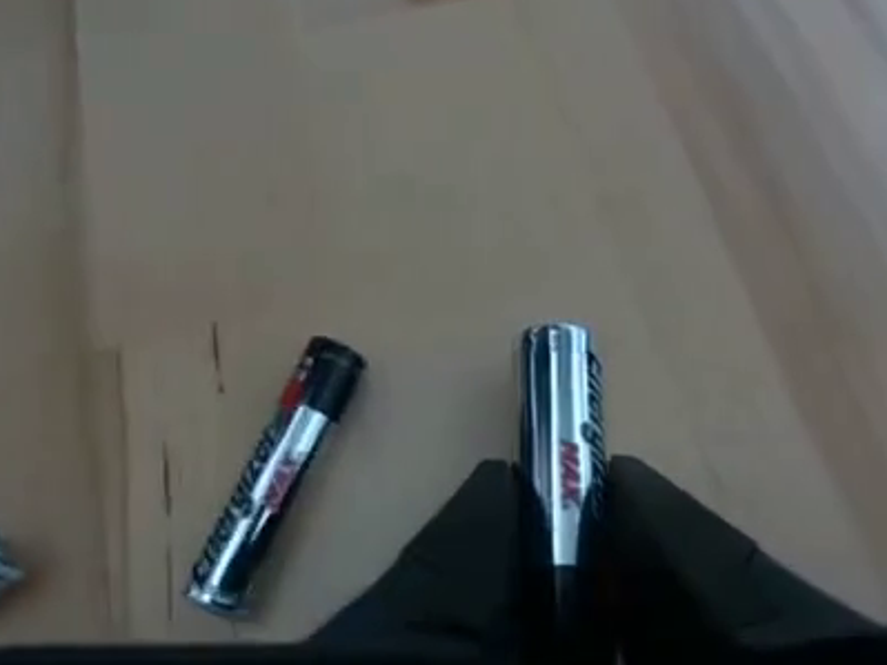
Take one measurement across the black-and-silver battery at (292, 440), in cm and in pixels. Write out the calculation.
True span: about 4.1 cm
Edge pixels: (209, 610), (341, 343)
Apparent span = sqrt((341 - 209)^2 + (610 - 343)^2) = 298 px
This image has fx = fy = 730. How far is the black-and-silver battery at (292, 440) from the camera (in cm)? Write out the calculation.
Depth = focal length * true span / apparent span = 730 * 4.1 / 298 = 10.0 cm
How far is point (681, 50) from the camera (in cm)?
14.1
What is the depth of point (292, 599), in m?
0.101
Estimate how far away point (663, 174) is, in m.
0.129
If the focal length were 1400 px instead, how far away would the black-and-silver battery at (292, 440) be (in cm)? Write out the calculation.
Depth = focal length * true span / apparent span = 1400 * 4.1 / 298 = 19.3 cm
